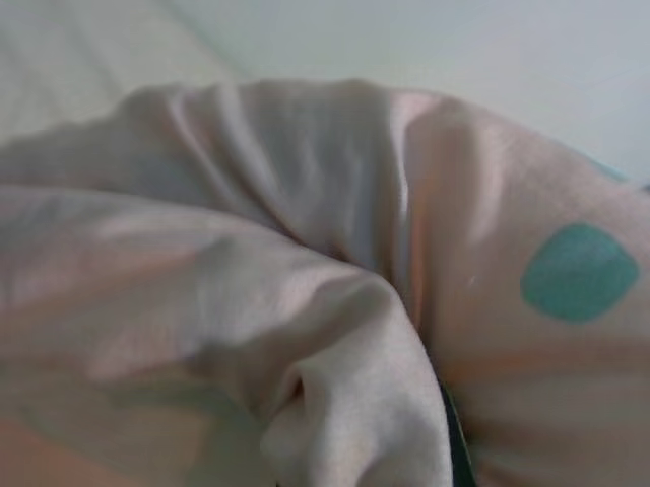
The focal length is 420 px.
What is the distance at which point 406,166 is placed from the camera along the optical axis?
9.6 cm

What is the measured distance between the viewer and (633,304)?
78mm

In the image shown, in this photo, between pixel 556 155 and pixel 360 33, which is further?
pixel 360 33

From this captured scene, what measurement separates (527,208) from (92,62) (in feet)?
2.08

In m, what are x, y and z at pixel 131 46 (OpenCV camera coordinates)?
(-0.296, -0.296, 0.632)

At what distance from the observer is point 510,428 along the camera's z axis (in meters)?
0.09

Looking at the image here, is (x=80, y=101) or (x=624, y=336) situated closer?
(x=624, y=336)

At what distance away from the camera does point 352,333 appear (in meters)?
0.07

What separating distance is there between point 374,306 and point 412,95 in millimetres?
57

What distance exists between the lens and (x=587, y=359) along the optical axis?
82 mm

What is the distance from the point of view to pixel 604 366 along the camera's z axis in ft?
0.27

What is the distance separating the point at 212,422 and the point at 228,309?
0.104ft

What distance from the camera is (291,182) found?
0.10 m

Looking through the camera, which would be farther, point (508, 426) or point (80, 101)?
point (80, 101)

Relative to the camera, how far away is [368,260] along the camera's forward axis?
97 millimetres

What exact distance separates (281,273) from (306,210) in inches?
1.04

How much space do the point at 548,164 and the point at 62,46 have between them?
63.4cm

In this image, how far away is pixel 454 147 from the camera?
0.307 ft

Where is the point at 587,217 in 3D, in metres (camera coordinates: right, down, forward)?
(0.053, -0.004, 0.081)

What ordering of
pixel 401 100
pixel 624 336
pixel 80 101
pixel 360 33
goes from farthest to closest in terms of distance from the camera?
pixel 360 33 → pixel 80 101 → pixel 401 100 → pixel 624 336

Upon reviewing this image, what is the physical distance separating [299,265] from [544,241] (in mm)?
50

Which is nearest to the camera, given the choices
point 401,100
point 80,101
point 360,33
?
point 401,100

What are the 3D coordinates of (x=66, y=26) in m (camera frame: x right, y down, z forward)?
(-0.348, -0.286, 0.556)
